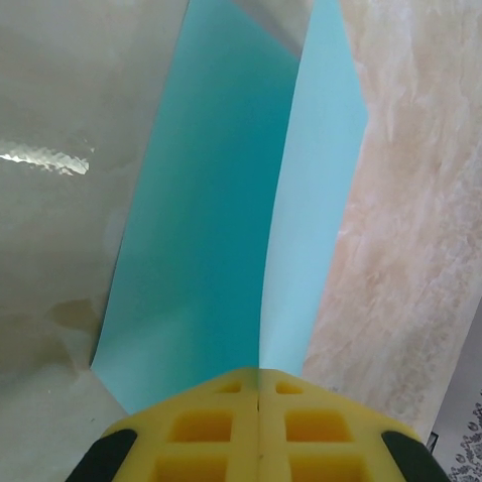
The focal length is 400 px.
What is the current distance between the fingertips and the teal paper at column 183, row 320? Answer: 3.2 centimeters.
